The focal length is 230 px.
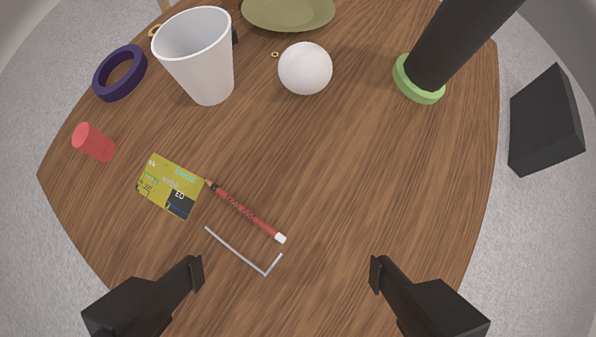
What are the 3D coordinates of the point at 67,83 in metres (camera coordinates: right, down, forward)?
(-1.704, -0.627, 1.020)

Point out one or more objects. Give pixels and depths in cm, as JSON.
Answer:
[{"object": "pencil", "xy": [246, 212], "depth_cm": 23.7}, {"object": "hex key", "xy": [244, 258], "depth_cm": 22.7}, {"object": "cup", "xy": [205, 65], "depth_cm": 19.9}, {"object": "ball", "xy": [305, 68], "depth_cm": 23.4}, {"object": "cylinder", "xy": [93, 142], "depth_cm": 20.7}, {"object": "card", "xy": [169, 186], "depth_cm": 24.5}]

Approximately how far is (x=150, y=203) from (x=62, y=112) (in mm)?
1641

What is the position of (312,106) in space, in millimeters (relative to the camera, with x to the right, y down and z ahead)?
(18, -79, 288)

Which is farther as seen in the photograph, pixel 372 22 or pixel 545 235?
pixel 545 235

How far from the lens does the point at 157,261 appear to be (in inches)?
8.65

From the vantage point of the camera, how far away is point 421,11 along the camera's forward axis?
38.7cm

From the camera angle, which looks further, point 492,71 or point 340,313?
point 492,71

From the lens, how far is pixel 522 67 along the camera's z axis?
1.422 metres

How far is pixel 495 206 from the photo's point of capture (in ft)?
3.158

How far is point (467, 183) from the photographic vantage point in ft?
0.896

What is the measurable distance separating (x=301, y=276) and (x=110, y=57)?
449 millimetres

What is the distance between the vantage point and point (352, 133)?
280 millimetres

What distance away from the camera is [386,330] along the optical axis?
21.3 centimetres

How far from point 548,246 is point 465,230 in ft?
5.941

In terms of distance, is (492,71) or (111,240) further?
(492,71)

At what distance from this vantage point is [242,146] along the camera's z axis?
0.266 m

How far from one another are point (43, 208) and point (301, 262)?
165.3cm
